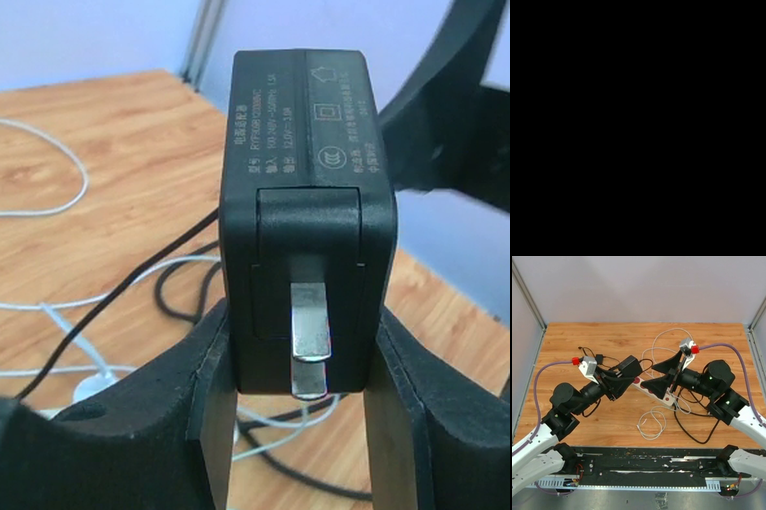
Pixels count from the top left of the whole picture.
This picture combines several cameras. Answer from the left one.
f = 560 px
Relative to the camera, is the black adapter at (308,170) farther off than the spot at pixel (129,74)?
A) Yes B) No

B

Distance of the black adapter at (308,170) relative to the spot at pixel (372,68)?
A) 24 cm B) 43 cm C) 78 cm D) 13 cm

C

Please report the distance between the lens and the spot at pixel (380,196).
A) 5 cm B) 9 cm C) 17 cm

B

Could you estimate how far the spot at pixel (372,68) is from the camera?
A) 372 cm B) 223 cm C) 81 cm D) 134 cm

C

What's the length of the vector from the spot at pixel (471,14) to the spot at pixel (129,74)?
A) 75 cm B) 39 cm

A

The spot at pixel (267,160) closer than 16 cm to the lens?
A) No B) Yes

B

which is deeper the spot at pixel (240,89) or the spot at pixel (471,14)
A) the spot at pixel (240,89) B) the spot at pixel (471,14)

B

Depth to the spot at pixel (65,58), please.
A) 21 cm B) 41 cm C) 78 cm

C

